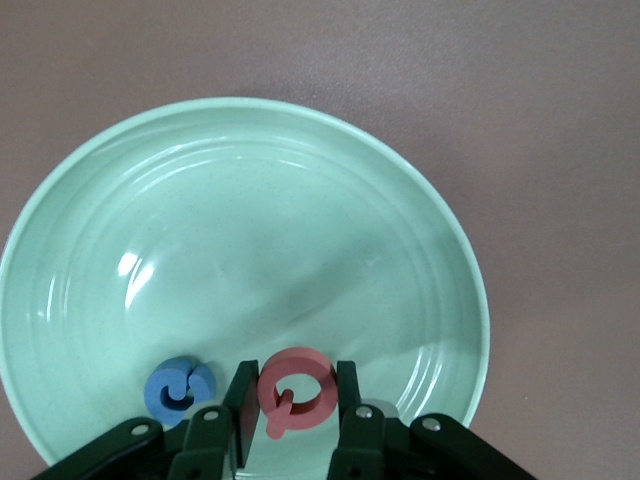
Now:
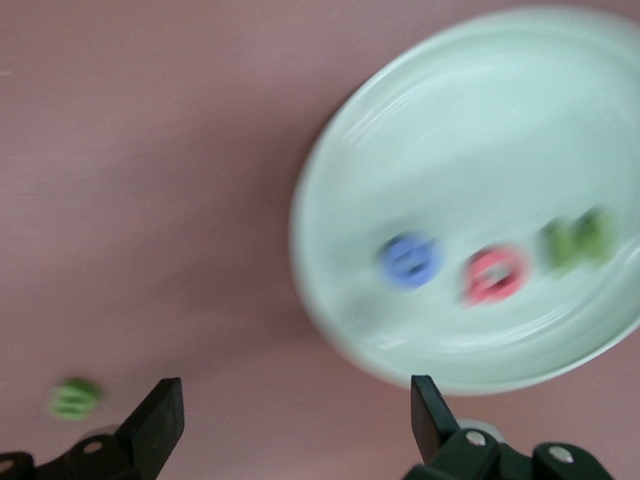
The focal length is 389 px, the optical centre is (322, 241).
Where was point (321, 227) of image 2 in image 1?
[42, 373]
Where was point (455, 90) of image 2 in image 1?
[169, 192]
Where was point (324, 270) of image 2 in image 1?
[57, 425]
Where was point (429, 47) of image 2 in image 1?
[86, 156]
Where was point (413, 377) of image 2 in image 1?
on the gripper
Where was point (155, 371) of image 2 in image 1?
out of view
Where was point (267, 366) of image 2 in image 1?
out of view
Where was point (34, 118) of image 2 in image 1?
out of view
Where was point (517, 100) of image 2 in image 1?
[243, 192]
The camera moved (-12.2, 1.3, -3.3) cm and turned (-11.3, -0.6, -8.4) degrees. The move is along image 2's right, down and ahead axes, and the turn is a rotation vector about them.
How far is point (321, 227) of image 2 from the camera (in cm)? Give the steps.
Same point in image 1: (42, 373)
Lens distortion: small
Without the rotation = (42, 373) rotated by (11.3, 0.6, 8.4) degrees = (48, 252)
Parallax in x = 48 - 321 = -273 px
Pixels from centre = 48 - 322 = -274 px
Depth = (focal length × move right - pixels from centre × move ahead) / parallax = (389 × (-12.2) - (-274) × (-3.3)) / (-273) = (-4745.8 - 904.2) / (-273) = -5650 / (-273) = 20.7 cm
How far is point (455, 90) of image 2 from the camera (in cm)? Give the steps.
Same point in image 1: (169, 192)
Lens distortion: small
Without the rotation = (169, 192) rotated by (11.3, 0.6, 8.4) degrees = (181, 88)
Parallax in x = 181 - 455 = -274 px
Pixels from centre = 181 - 322 = -141 px
Depth = (focal length × move right - pixels from centre × move ahead) / parallax = (389 × (-12.2) - (-141) × (-3.3)) / (-274) = (-4745.8 - 465.3) / (-274) = -5211.1 / (-274) = 19.0 cm
